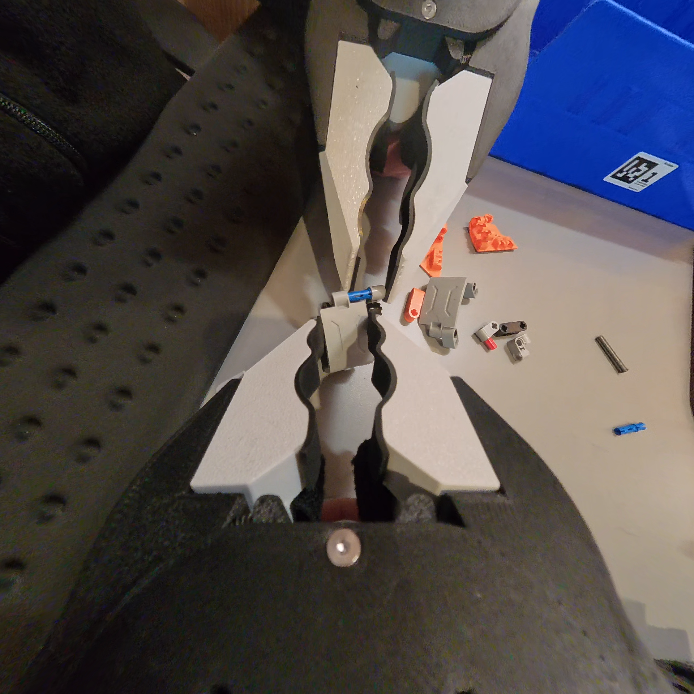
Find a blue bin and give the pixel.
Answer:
(600, 94)

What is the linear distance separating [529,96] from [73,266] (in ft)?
1.002

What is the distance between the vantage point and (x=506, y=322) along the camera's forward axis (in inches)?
7.93

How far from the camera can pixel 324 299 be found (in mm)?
183

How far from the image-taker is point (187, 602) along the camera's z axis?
0.043 meters

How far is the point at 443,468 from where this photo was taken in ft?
0.219

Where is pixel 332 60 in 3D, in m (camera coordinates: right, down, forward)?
(-0.006, -0.117, 0.119)

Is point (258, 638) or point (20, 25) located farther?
point (20, 25)

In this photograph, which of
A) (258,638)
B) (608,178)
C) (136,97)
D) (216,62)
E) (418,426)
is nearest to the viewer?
(258,638)

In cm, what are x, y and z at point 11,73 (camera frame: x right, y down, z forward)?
(-12.8, -10.4, 11.1)

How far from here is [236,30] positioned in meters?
0.206

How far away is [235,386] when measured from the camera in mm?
89

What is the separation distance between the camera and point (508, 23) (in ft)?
0.392

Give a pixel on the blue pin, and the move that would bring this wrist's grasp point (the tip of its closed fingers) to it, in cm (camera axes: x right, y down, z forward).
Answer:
(358,295), offset (0.5, -1.2, -0.4)

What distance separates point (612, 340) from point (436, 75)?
0.753ft

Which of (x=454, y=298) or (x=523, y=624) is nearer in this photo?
(x=523, y=624)

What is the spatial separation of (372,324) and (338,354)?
0.100 ft

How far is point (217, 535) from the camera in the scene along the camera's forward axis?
51mm

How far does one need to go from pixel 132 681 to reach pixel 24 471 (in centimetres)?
12.0
